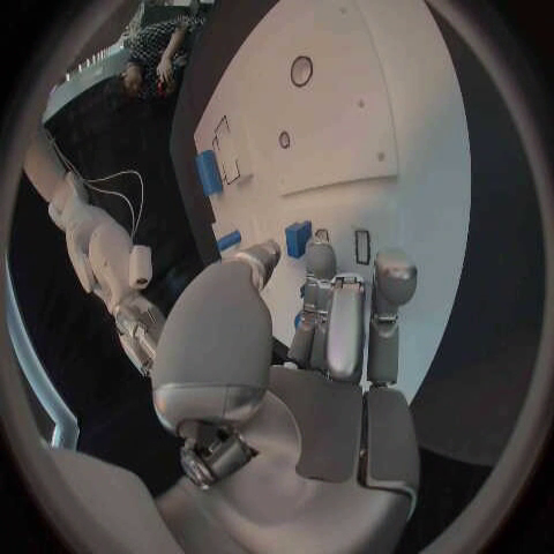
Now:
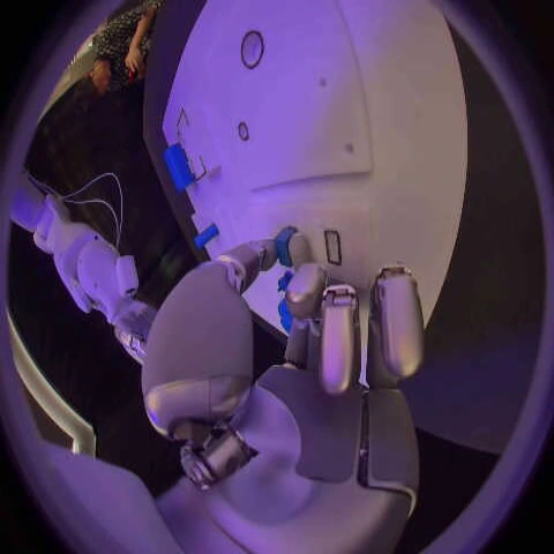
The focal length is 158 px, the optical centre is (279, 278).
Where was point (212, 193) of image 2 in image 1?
[240, 200]
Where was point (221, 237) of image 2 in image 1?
[241, 243]
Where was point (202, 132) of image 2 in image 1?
[240, 138]
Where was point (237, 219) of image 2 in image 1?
[263, 227]
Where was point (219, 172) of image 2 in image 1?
[250, 180]
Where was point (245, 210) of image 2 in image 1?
[273, 216]
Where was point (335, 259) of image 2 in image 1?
[363, 259]
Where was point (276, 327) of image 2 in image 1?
[287, 348]
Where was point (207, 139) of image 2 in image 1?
[244, 145]
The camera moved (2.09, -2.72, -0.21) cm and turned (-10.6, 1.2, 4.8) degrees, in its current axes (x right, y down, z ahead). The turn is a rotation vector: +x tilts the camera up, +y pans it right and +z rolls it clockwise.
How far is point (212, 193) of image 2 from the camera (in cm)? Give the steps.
Match in image 1: (240, 200)
Lens distortion: too large to triangulate
Depth by eye: about 18.6 cm
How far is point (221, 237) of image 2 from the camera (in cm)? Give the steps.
Match in image 1: (241, 243)
Lens distortion: too large to triangulate
Depth by eye: about 23.4 cm
